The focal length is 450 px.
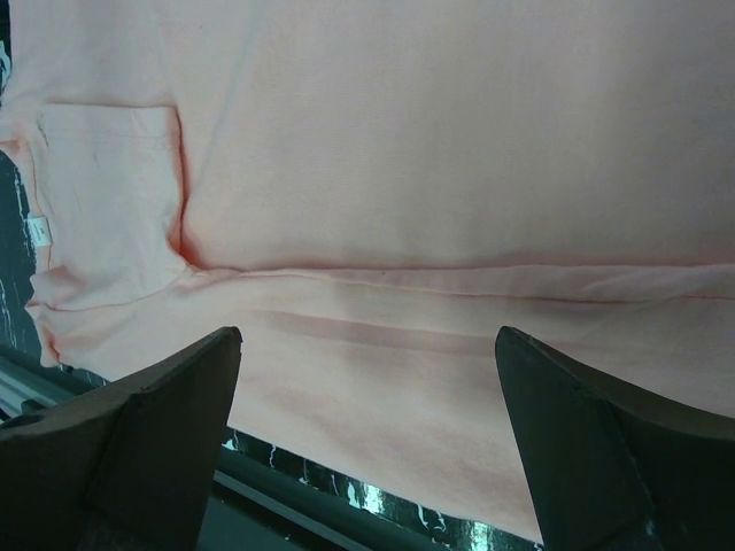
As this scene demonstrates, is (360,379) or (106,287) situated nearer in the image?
(360,379)

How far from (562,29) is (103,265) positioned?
0.338 meters

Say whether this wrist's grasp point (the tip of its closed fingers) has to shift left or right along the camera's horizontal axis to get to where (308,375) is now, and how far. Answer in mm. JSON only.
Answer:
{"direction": "left", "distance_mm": 31}

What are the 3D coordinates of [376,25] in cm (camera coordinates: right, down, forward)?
(0.2, -10.2, 17.8)

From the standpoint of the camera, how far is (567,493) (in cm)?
9.6

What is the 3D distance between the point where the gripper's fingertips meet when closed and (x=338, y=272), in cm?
6.3

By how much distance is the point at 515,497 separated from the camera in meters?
0.171

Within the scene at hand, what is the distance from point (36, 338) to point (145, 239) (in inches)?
11.04

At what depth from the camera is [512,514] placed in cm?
17.1

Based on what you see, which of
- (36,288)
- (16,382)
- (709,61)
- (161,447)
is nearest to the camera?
(161,447)

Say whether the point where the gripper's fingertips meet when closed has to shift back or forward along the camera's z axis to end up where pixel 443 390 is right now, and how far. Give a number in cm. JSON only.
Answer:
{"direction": "forward", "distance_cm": 3.6}

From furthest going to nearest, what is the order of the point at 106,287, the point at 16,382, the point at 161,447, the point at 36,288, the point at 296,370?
the point at 16,382 → the point at 36,288 → the point at 106,287 → the point at 296,370 → the point at 161,447

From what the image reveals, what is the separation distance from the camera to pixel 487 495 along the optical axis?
0.176 m

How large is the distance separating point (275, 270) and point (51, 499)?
175 millimetres

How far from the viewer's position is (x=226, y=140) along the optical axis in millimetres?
238

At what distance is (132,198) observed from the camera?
29.9 centimetres

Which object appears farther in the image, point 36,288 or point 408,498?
point 36,288

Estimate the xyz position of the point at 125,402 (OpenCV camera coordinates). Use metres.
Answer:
(-0.047, 0.023, 0.085)

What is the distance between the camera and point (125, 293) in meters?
0.319

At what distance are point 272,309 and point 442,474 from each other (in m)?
0.113

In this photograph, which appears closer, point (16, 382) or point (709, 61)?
point (709, 61)

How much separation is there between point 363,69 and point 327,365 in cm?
13.4

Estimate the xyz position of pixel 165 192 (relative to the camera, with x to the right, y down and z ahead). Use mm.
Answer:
(-125, -53, 271)

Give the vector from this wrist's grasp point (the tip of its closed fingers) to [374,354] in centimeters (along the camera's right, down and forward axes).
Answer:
(0.3, 1.4, 5.4)

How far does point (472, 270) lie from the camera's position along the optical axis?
0.170 m

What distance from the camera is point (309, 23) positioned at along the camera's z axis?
196 millimetres
